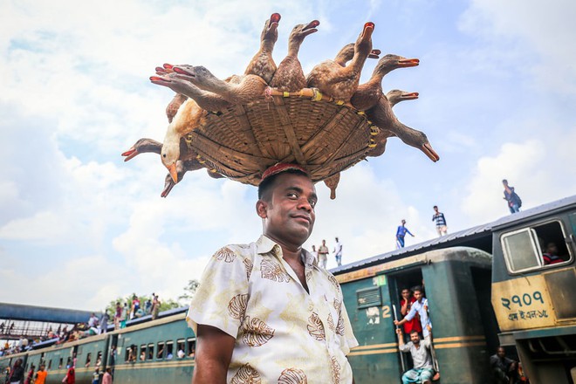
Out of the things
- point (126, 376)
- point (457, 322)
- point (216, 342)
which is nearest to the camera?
point (216, 342)

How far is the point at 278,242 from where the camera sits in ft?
6.63

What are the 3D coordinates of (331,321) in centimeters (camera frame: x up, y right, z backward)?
(-61, 20, -179)

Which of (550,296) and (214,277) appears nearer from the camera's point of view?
(214,277)

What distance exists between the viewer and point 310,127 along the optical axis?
208 centimetres

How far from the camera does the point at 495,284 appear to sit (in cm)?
532

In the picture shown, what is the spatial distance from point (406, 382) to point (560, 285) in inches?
102

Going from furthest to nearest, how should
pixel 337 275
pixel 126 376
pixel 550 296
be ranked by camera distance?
1. pixel 126 376
2. pixel 337 275
3. pixel 550 296

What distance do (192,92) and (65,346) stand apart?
22996mm

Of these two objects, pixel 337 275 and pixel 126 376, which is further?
pixel 126 376

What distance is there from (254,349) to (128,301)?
2231 inches

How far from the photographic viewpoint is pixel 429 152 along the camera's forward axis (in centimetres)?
224

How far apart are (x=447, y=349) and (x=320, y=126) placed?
193 inches

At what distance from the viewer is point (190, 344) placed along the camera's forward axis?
35.2 feet

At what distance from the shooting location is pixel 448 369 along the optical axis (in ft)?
18.0

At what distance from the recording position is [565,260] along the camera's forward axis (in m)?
4.81

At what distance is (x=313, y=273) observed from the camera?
2043 mm

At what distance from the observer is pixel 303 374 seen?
1.43 metres

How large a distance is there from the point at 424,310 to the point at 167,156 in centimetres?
534

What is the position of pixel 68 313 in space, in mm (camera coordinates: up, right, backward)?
(-11244, -20272, -35031)

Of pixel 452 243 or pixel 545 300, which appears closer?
pixel 545 300

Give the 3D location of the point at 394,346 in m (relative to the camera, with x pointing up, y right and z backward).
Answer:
(-2.54, 1.75, -6.24)

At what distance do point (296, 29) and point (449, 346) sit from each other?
5.24 metres
